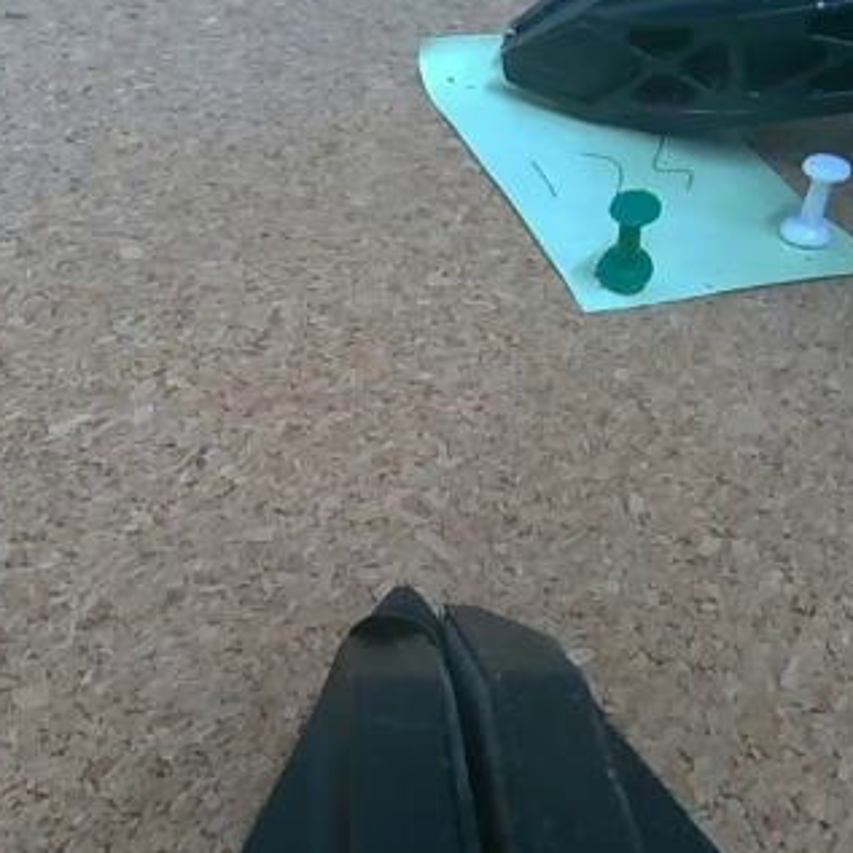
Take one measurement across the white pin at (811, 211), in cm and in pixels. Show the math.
Physical size ≈ 1.4 cm
Endpoints: (801, 245), (830, 155)
Apparent size = √((830 - 801)² + (245 - 155)²) = 95 px
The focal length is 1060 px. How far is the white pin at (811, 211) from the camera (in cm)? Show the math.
Depth = focal length · physical size / apparent size = 1060 · 1.4 / 95 = 15.6 cm
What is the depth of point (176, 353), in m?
0.135
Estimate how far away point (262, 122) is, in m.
0.176
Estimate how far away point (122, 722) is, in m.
0.100
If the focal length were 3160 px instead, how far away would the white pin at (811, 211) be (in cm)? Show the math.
Depth = focal length · physical size / apparent size = 3160 · 1.4 / 95 = 46.6 cm
